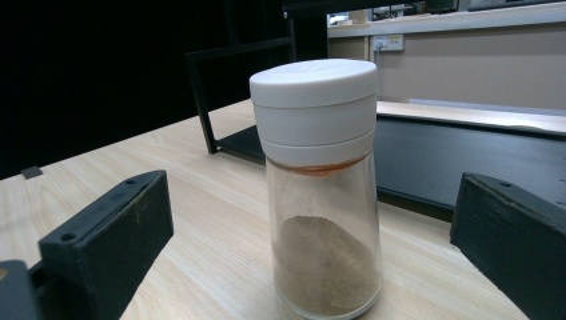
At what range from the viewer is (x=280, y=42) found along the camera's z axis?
1.474ft

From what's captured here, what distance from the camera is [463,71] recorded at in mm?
1400

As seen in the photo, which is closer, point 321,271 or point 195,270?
point 321,271

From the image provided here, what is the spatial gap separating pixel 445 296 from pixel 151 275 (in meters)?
0.21

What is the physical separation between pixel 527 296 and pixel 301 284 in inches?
4.31

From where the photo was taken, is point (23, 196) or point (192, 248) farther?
point (23, 196)

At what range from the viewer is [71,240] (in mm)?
56

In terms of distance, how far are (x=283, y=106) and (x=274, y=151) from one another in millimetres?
23

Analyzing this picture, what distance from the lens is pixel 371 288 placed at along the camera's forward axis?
0.17m

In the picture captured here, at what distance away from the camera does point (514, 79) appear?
4.219 ft

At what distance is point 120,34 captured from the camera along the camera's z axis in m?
1.10

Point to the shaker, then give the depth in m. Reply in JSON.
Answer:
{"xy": [323, 200], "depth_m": 0.138}

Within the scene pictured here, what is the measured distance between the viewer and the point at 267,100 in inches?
4.78

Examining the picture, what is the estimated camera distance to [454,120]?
0.42 meters

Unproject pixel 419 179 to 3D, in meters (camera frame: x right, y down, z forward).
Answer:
(0.139, 0.020, 0.293)

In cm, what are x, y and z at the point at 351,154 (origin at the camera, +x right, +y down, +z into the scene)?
(3.1, -0.3, 12.8)

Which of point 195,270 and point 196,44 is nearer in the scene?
point 195,270

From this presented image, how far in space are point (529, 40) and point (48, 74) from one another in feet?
6.03
